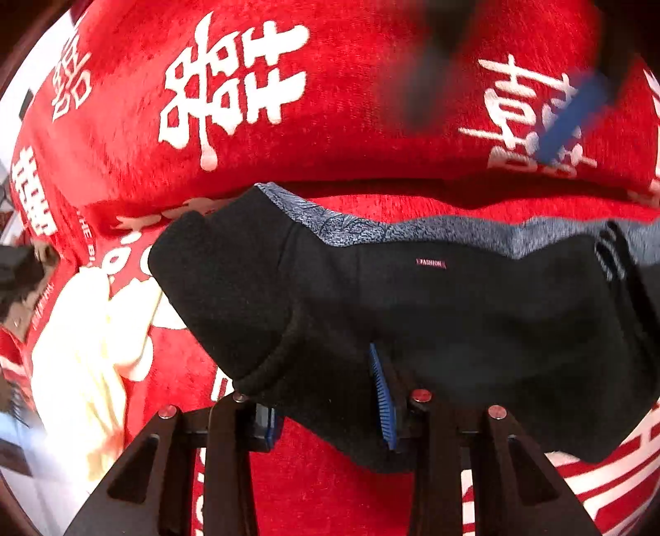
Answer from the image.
(1) What's the depth to point (278, 103), in mm?
Solution: Approximately 212 mm
(2) Give the pixel coordinates of a grey waistband. Not visible? Then just say "not visible".
Solution: (446, 233)
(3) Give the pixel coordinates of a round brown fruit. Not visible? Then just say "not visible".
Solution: not visible
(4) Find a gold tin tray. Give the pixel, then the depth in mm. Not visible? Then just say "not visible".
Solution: not visible
